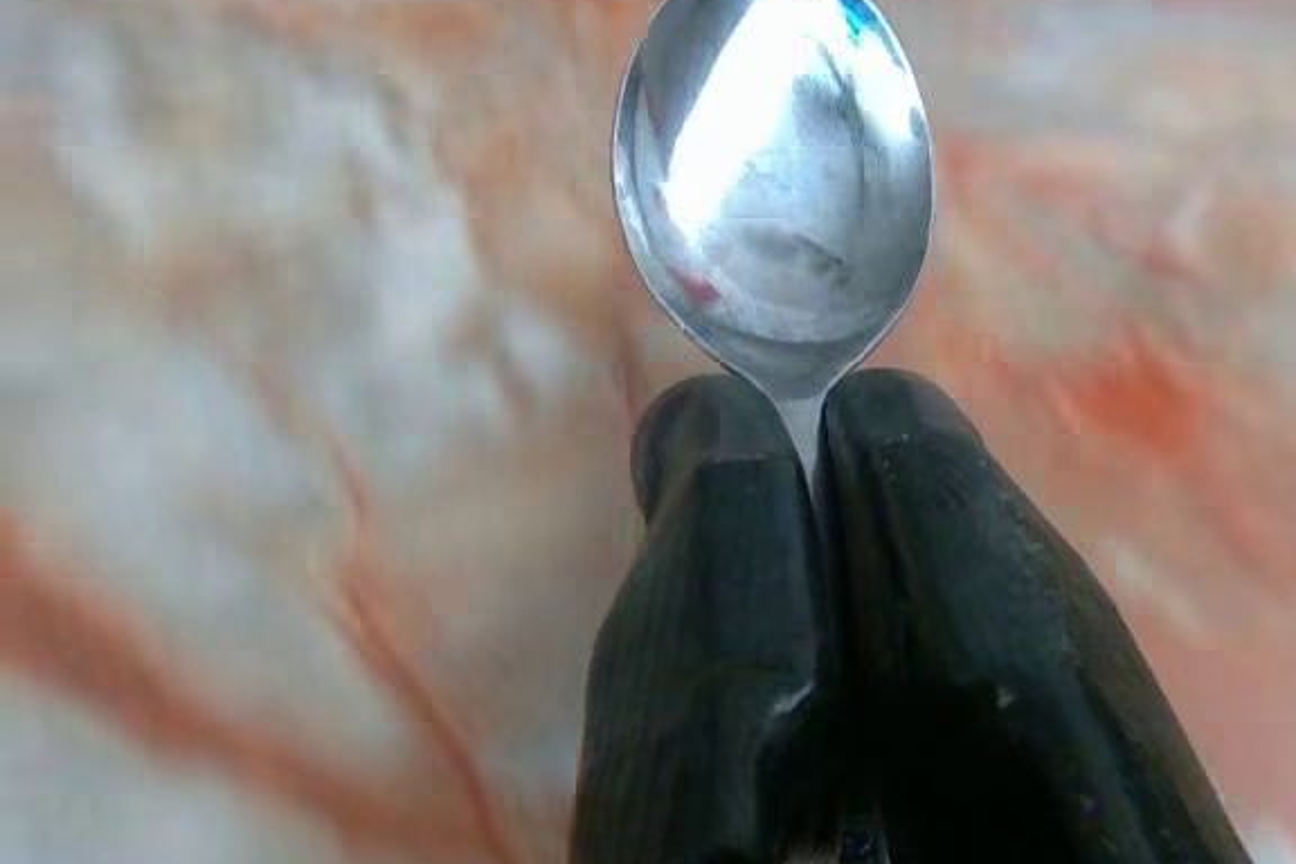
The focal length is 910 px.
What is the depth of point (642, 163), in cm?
10.5
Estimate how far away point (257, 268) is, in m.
0.170
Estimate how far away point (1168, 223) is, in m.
0.199
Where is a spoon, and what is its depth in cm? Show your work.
Location: (777, 167)
Opposite edges: (616, 113), (917, 276)
Size in the image = √((917 − 616)² + (276 − 113)²) = 342 px
Actual size ≈ 4.1 cm
Depth = focal length × actual size / size in the image = 910 × 4.1 / 342 = 10.9 cm
